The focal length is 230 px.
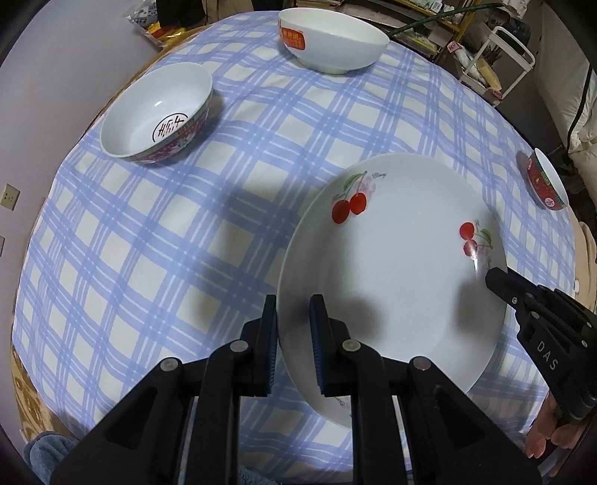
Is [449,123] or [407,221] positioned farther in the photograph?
[449,123]

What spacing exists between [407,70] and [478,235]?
10.57 inches

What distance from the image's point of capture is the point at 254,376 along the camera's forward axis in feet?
0.212

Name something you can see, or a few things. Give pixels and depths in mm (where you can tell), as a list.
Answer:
- red-patterned bowl (159, 115): 180 mm
- white cherry-print plate (403, 269): 148 mm
- small red bowl (544, 183)
- blue checked cloth (149, 243): 162 mm
- large white bowl (331, 37)

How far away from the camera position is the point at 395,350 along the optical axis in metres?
0.138

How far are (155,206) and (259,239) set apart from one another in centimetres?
9.7

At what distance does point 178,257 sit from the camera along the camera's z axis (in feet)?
0.533

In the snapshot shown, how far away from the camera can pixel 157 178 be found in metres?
0.176

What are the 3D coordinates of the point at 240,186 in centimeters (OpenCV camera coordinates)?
(-4.4, -4.5, 17.8)

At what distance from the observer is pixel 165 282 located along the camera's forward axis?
0.157 meters

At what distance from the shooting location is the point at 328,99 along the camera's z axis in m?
0.204

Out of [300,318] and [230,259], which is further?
[230,259]

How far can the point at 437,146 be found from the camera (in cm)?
20.1

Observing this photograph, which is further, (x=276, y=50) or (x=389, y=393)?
(x=276, y=50)

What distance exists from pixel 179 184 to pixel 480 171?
33.0 cm

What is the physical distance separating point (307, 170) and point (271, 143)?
4.0 cm

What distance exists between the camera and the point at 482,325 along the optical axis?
5.27 inches

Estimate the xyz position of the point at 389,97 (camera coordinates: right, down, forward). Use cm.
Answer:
(11.0, -17.0, 21.3)
